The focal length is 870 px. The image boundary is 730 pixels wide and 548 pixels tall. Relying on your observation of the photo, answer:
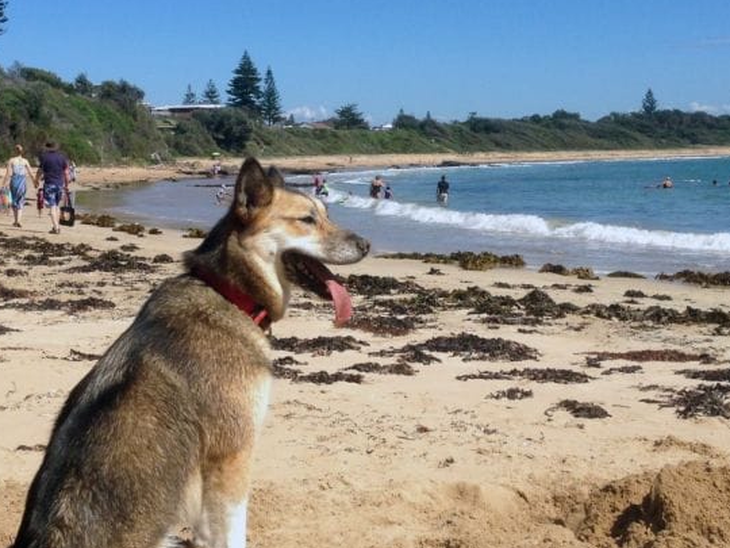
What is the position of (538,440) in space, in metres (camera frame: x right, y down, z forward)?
(1.33, 1.28, 6.82)

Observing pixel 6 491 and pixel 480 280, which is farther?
pixel 480 280

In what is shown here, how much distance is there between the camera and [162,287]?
14.2 feet

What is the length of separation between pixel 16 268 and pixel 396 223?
19.8 metres

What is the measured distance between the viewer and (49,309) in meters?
11.9

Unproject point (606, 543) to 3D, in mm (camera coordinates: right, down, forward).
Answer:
(1352, 1519, 5020)

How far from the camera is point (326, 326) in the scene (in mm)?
11550

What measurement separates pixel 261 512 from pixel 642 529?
222 cm

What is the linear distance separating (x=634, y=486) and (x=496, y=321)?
7008 millimetres

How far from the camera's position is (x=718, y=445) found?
6.79m

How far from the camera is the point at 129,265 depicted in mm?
16600

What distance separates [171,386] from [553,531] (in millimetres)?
2580

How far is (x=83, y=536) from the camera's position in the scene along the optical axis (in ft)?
10.9

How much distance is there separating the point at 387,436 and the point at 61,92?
257 feet

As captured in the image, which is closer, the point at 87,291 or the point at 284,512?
the point at 284,512

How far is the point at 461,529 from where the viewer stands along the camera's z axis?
5.17 m

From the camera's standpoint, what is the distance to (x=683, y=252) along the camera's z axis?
24201 millimetres

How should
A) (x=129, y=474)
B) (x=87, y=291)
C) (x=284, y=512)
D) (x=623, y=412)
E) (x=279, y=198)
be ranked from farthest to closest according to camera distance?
(x=87, y=291), (x=623, y=412), (x=284, y=512), (x=279, y=198), (x=129, y=474)

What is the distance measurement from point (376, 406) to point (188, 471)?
404 cm

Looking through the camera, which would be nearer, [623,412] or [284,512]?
[284,512]

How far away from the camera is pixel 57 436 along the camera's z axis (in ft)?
11.9

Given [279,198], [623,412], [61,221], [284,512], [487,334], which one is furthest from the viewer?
[61,221]

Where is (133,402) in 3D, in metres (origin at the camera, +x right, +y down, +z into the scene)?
(-1.00, 0.55, 3.67)
